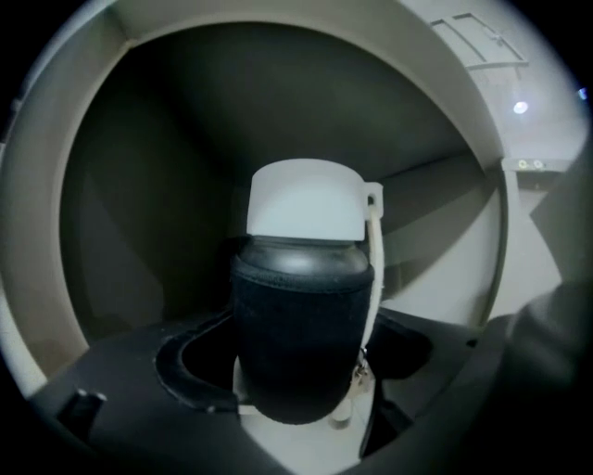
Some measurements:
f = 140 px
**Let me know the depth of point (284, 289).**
Roughly 71 mm from the viewpoint.

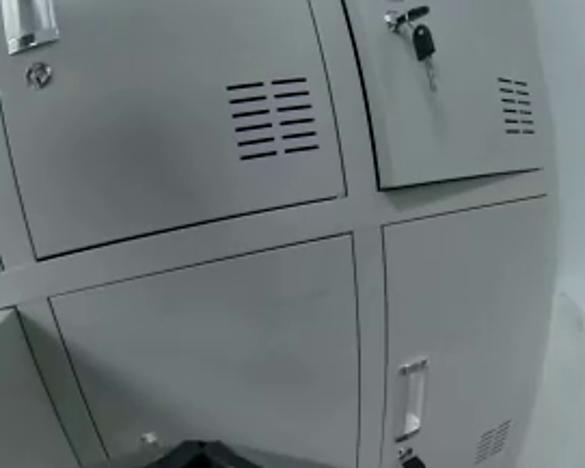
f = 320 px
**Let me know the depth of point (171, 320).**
Roughly 240 mm from the viewpoint.

